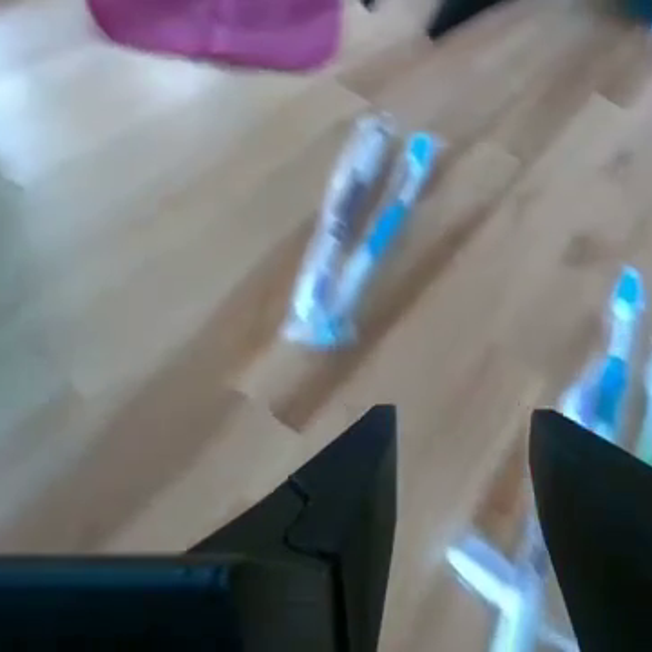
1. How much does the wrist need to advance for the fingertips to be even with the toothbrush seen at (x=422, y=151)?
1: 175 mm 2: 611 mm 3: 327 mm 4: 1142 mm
3
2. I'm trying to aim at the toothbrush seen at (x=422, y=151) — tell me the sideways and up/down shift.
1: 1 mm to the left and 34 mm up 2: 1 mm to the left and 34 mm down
1
